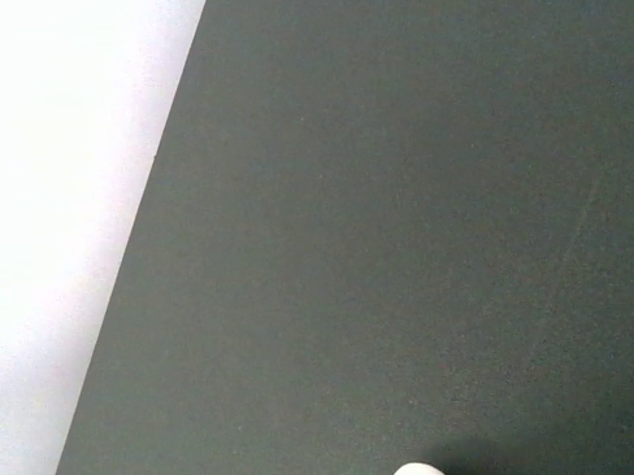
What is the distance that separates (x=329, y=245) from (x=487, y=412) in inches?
2.83

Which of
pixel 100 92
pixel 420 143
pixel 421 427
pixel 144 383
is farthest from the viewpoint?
pixel 100 92

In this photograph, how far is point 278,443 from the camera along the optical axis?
158 mm

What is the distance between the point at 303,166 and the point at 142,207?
15.8 centimetres

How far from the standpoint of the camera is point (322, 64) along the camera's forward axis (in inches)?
7.57

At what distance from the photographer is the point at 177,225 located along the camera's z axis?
0.265m

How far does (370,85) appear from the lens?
0.546ft

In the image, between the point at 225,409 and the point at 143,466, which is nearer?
the point at 225,409

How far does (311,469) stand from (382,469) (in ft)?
0.088

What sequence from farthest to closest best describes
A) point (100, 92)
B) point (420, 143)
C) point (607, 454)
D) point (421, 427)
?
point (100, 92), point (420, 143), point (421, 427), point (607, 454)

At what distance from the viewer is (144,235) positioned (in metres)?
0.299

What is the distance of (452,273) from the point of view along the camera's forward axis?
122mm

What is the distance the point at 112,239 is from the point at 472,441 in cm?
31.2

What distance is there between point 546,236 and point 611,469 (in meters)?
0.043

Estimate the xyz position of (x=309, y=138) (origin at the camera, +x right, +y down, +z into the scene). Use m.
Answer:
(-0.002, -0.032, 0.187)

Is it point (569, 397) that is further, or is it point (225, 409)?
point (225, 409)

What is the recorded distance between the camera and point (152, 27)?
361mm

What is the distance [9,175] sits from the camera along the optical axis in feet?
1.113

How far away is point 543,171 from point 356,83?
0.079 meters

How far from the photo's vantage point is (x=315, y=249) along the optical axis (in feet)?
0.551

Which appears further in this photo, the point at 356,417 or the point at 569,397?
the point at 356,417

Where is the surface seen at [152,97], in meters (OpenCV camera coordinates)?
(-0.102, -0.087, 0.368)

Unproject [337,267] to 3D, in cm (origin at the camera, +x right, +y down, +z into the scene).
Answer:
(0.6, 0.9, 15.7)
